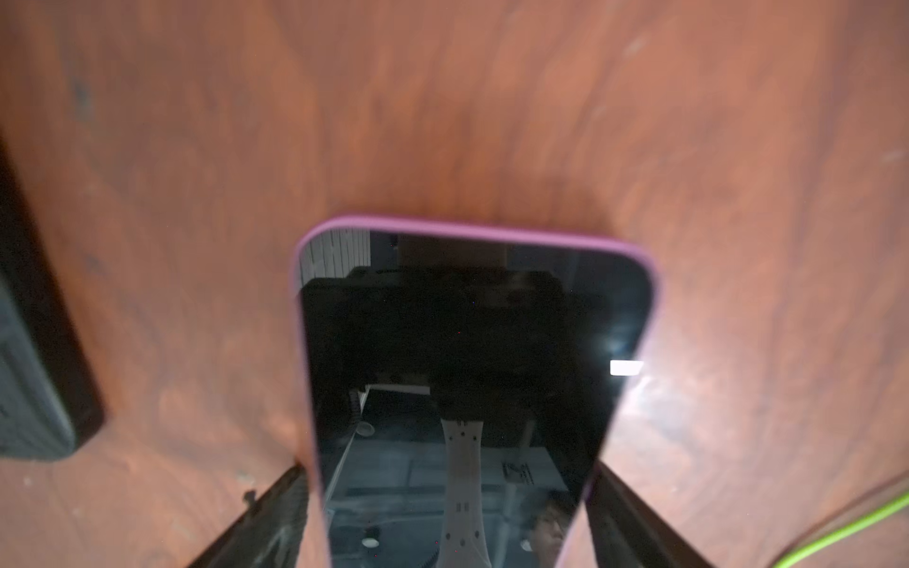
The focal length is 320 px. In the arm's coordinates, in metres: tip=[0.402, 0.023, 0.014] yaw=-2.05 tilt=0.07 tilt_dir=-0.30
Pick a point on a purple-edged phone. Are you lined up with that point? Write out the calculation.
Purple-edged phone: pixel (467, 344)
Spot straight below the gripper: (448, 471)
Offset right in the picture ≈ 0.004 m
Offset up in the picture ≈ 0.044 m
Picture right, in the arm's axes = (cos(yaw), sin(yaw)) = (cos(-2.05), sin(-2.05)) = (-0.461, -0.887)
Picture up, in the arm's axes = (-sin(yaw), cos(yaw)) = (0.887, -0.461)
Move = offset right × picture right + offset up × picture up = 0.004 × (-0.461, -0.887) + 0.044 × (0.887, -0.461) = (0.037, -0.024) m
Goal = tip + move = (0.402, 0.023) + (0.037, -0.024) = (0.439, -0.001) m
Distance to move = √(0.037² + (-0.024)²) = 0.044 m
Lined up (within 0.02 m)? 0.044 ≥ 0.02, so no
